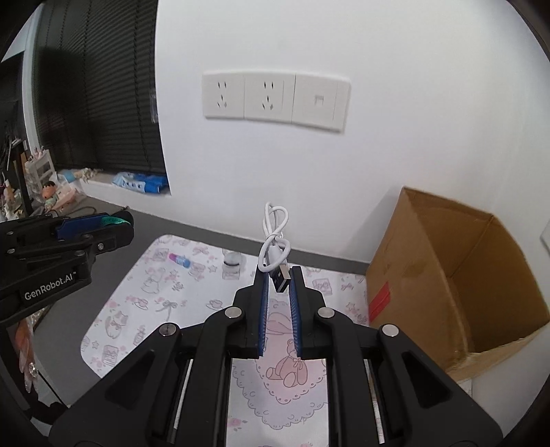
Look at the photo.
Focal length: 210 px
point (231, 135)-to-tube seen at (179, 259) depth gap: 77 millimetres.
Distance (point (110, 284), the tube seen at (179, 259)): 192 millimetres.
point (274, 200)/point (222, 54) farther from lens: Point (274, 200).
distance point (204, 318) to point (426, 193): 465 millimetres.
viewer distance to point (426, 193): 312 millimetres.
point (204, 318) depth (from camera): 345 millimetres.
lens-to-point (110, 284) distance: 362 millimetres.
